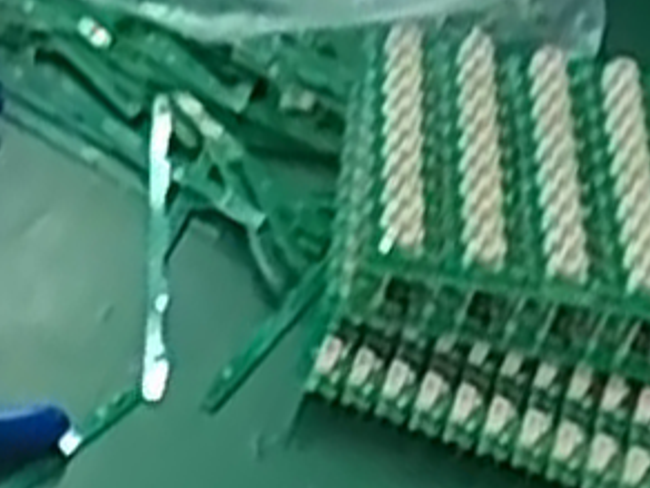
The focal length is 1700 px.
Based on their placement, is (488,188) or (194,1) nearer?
(488,188)

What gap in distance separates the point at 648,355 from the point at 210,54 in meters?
0.142

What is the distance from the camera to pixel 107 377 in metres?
0.367

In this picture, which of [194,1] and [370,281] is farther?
[194,1]

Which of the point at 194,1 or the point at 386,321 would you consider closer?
the point at 386,321

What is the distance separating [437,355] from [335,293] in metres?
0.026

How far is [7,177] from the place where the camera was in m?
0.403

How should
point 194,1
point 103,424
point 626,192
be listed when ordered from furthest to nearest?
point 194,1 > point 626,192 > point 103,424

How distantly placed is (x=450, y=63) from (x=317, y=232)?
0.190 ft

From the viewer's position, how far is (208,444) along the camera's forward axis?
36.4 centimetres

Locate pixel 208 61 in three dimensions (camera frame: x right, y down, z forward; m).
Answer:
(-0.031, -0.048, 0.443)

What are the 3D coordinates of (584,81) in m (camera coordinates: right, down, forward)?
(0.064, -0.040, 0.420)

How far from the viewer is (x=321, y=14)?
431mm

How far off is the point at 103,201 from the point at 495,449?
0.111m

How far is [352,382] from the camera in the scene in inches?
14.39

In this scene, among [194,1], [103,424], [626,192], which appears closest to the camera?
[103,424]

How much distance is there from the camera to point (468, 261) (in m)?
0.370

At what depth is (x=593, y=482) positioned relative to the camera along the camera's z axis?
36.0 cm

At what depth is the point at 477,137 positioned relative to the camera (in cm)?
39.5

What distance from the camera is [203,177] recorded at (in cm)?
41.0

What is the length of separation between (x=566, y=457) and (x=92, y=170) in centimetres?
13.3

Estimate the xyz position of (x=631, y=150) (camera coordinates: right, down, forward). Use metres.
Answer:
(0.071, -0.022, 0.401)

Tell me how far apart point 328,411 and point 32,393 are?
6.3cm
